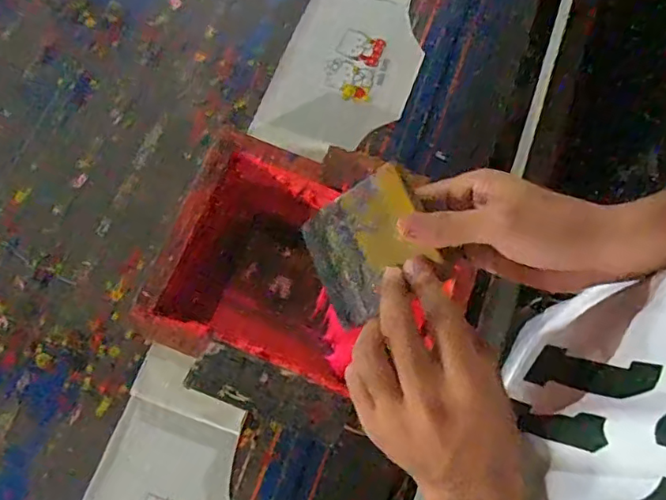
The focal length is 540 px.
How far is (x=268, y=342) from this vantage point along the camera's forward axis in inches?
19.27

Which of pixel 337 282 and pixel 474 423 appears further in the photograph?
pixel 337 282

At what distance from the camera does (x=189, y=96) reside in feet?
1.88

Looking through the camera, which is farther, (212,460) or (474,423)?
(212,460)

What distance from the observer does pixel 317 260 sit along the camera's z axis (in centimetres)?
39.6

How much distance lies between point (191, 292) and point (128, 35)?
0.31 meters

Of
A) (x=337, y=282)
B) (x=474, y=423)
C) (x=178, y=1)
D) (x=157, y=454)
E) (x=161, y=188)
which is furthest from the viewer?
(x=178, y=1)

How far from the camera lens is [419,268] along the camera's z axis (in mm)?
340

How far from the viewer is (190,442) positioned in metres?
0.47

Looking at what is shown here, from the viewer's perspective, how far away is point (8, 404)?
1.581ft

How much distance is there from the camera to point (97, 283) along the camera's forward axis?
51.4cm

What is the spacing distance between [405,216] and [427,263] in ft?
0.11

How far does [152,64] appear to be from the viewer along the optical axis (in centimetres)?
58.9

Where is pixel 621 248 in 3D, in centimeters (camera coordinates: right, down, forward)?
(17.5, -0.1, 33.1)

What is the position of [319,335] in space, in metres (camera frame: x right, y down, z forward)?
(-0.012, 0.079, 0.501)

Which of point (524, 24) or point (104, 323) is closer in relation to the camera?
point (104, 323)

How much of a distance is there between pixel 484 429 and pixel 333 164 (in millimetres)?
267

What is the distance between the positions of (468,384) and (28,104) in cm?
53.4

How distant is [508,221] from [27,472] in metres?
0.45

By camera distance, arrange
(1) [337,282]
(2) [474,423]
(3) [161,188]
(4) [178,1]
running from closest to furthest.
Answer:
1. (2) [474,423]
2. (1) [337,282]
3. (3) [161,188]
4. (4) [178,1]

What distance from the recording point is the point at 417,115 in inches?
22.88

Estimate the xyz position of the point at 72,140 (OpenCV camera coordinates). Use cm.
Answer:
(-27.1, -11.4, 56.5)

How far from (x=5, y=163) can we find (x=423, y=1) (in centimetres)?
48.2
